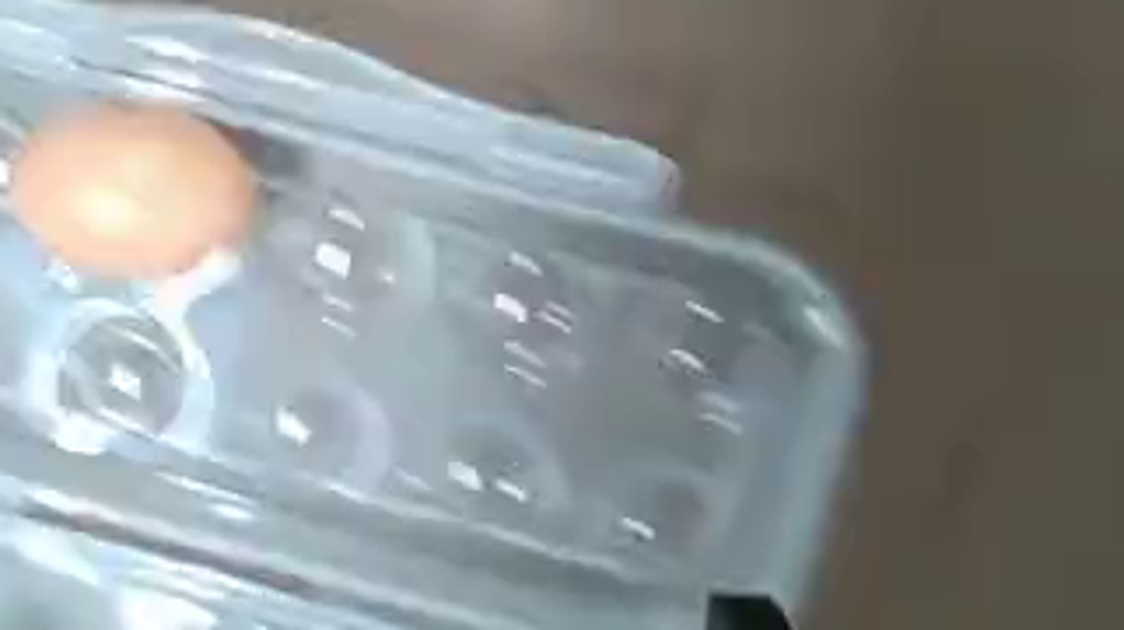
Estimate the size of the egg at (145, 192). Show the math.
Physical size ≈ 6.1 cm
Edges: (8, 192), (257, 192)
Apparent size = 257 - 8 = 249 px
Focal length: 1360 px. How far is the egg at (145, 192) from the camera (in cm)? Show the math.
Distance = focal length * physical size / apparent size = 1360 * 6.1 / 249 = 33.3 cm
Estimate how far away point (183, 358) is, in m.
0.355
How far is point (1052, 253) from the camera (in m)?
0.333
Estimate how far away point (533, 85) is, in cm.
34.4
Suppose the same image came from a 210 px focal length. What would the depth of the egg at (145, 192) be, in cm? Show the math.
Distance = focal length * physical size / apparent size = 210 * 6.1 / 249 = 5.1 cm
